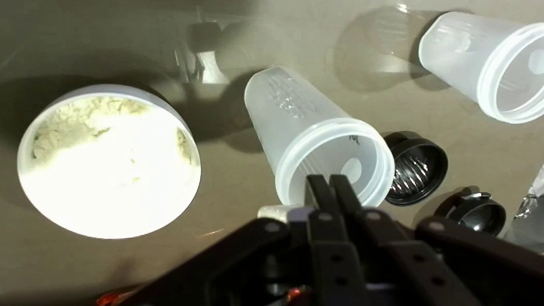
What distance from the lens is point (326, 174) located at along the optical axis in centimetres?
36.2

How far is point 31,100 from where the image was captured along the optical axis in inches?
14.76

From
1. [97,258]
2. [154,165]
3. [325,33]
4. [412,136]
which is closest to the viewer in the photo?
[154,165]

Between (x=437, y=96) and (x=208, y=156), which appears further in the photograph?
(x=437, y=96)

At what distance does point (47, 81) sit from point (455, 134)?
51.0 cm

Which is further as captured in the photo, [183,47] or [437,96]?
[437,96]

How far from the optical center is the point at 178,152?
0.376 m

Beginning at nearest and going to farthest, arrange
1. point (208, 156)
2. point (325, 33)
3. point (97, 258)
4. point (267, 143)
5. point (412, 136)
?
point (267, 143), point (325, 33), point (208, 156), point (97, 258), point (412, 136)

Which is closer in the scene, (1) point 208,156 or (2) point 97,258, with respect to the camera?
(1) point 208,156

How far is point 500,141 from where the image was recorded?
1.898ft

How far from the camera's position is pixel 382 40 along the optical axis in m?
0.446

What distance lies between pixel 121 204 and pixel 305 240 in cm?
31.3

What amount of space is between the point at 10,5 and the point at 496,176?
2.188ft

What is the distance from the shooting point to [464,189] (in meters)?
0.609

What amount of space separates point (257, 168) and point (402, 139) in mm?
200

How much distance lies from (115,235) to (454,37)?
41.3cm

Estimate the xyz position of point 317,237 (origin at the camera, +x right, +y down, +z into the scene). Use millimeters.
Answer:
(14, 25, 115)

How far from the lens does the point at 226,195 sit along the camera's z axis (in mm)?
495

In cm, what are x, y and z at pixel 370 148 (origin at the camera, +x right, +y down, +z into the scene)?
(8.1, -0.3, 31.7)

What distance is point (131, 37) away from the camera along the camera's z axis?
372 millimetres

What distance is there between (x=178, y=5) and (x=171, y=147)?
136mm

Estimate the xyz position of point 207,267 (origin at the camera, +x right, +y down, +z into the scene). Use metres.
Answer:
(-0.017, 0.030, 0.100)

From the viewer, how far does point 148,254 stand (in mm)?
509
